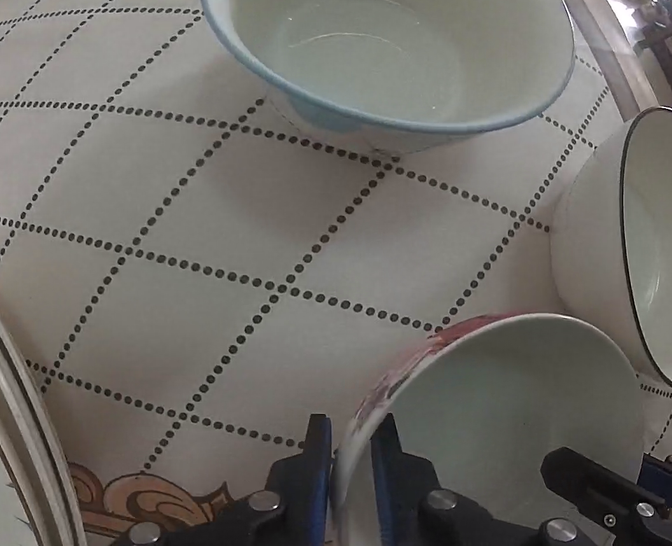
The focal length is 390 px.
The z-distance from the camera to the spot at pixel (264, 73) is 8.2 centimeters.
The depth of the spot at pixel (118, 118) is 13.8 centimeters.
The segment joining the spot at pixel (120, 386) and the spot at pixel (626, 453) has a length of 19.9 centimeters.
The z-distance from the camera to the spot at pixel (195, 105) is 14.2 centimeters.
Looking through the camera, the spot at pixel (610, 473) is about 9.7 centimeters away.
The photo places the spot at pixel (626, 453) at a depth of 10.4 centimeters.
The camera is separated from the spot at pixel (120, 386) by 13.3 centimeters.
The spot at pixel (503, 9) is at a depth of 11.8 centimeters.
